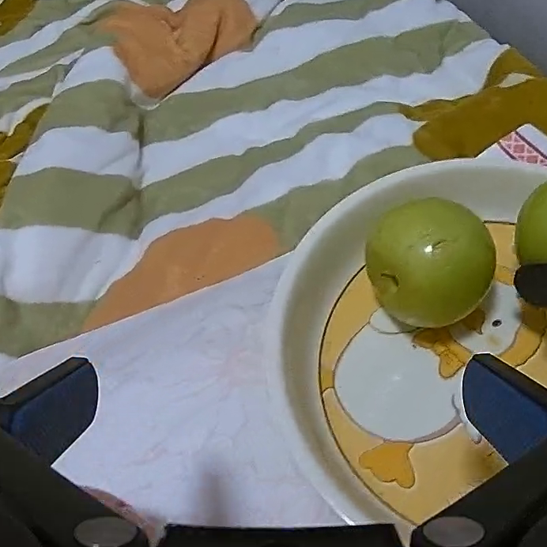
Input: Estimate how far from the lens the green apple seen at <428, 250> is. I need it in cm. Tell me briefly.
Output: Close to 23.0 cm.
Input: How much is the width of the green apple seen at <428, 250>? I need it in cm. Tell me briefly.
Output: 5.4 cm
